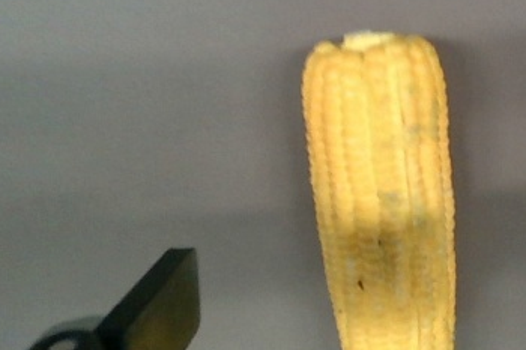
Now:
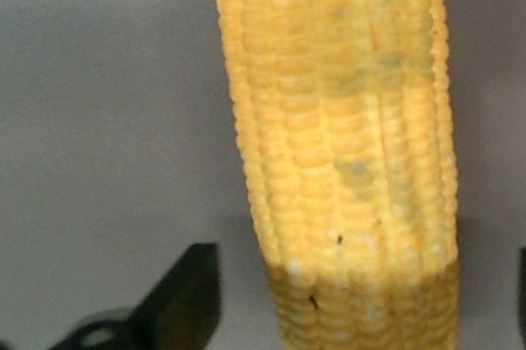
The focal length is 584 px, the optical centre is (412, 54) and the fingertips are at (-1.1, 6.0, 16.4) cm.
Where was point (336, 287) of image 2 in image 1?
[376, 275]
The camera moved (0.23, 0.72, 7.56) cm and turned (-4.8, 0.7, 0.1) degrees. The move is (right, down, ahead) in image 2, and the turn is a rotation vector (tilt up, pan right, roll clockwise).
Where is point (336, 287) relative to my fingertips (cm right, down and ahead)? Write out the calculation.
Match in image 1: (376, 275)
Lens distortion: small
With the camera's turn undone = (376, 275) rotated by (4.8, -0.7, -0.1) degrees = (370, 221)
Shift in y = 221 − 287 = -66 px
Pixels from centre = 221 − 54 = 167 px
Depth = (focal length × move down − pixels from centre × move ahead) ÷ shift = (584 × 0.72 − 167 × 7.56) ÷ (-66) = (420.48 − 1262.52) ÷ (-66) = -842.04 ÷ (-66) = 12.8 cm
Right of the camera = (x − centre x) × depth ÷ focal length = (336 − 412) × 12.8 ÷ 584 = -1.7 cm
Down from the camera = (y − centre y) × depth ÷ focal length = (287 − 54) × 12.8 ÷ 584 = 5.1 cm
From the fingertips = (right, down, depth) − fingertips = (-1.7, 5.1, 12.8) − (-1.1, 6.0, 16.4) = (-0.6, -0.9, -3.6) cm
Is that point where the fingertips would close? maybe
